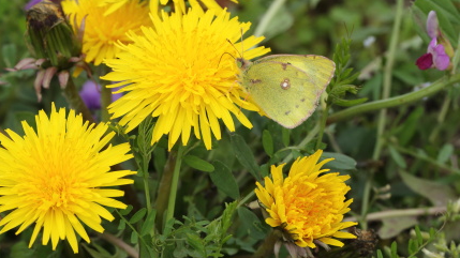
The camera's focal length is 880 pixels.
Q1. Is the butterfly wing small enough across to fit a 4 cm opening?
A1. Yes

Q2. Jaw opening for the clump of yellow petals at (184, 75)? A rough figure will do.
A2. 4 cm

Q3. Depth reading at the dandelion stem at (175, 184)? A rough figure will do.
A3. 24 cm

